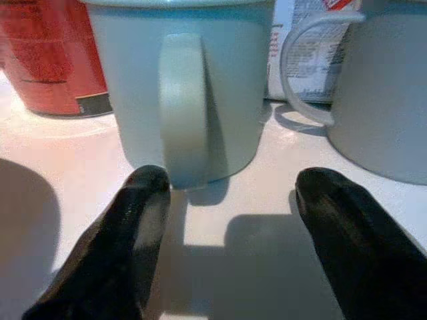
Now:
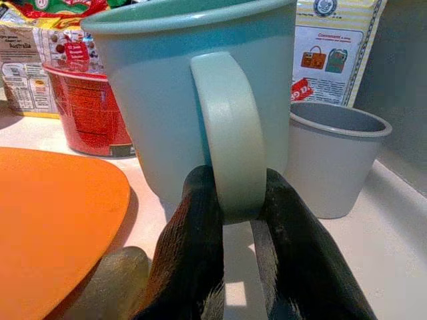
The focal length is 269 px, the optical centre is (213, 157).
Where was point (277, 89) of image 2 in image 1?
moved
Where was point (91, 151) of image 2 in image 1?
[55, 110]
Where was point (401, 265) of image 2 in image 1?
out of view
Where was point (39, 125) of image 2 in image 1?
out of view
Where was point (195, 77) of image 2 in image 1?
moved
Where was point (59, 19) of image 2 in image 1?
out of view
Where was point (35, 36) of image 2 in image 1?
out of view
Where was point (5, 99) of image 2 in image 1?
out of view
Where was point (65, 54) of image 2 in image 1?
out of view
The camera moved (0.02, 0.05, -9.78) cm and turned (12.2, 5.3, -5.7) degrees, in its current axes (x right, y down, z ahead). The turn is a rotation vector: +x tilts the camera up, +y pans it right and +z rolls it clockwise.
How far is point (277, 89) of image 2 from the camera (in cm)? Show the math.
Same point in image 1: it moved, so can't triangulate
Depth ≈ 10.5 cm
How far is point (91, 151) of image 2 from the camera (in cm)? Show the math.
Same point in image 1: (55, 110)
Lens distortion: small
With the camera's turn undone = (55, 110) rotated by (-12.2, -5.3, 5.7) degrees = (26, 149)
Disparity in x = 26 - 91 = -65 px
Pixels from centre = 26 - 213 = -187 px
Depth = (focal length · move right - pixels from centre · move ahead) / disparity = (269 · 0.02 - (-187) · (-9.78)) / (-65) = (5.38 - 1828.86) / (-65) = -1823.48 / (-65) = 28.1 cm
